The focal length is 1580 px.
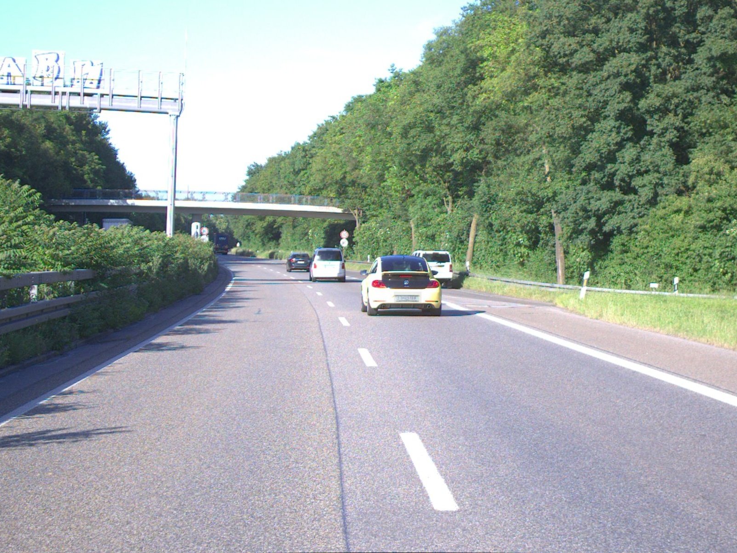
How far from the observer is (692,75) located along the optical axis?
6159 centimetres

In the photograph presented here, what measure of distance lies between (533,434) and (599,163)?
158 ft

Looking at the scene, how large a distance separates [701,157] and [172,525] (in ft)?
184

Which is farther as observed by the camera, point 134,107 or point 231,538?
point 134,107

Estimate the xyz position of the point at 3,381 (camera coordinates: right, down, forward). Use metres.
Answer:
(-4.24, 1.21, 18.41)

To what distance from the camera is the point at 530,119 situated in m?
75.3

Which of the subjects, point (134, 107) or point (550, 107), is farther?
point (134, 107)

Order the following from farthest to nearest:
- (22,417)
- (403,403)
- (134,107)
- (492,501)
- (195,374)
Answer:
(134,107) > (195,374) > (403,403) > (22,417) > (492,501)

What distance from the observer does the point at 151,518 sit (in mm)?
9098

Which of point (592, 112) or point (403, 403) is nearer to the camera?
point (403, 403)

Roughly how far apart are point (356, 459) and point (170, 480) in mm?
1621

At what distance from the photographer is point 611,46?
2378 inches

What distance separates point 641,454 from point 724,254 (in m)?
43.5

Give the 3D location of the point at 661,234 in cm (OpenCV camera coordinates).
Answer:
(1102, -158, 5926)

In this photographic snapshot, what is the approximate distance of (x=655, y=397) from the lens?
17.1 m

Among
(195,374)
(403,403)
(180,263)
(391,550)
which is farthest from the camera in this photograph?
(180,263)

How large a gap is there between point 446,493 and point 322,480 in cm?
94

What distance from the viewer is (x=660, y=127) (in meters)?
61.9

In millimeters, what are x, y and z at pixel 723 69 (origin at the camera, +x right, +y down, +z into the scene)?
(13501, -7804, 59831)

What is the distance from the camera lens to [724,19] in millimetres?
59806

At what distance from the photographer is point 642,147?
60401 millimetres

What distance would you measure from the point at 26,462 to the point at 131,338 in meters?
16.0

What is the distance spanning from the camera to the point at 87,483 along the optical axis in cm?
1049
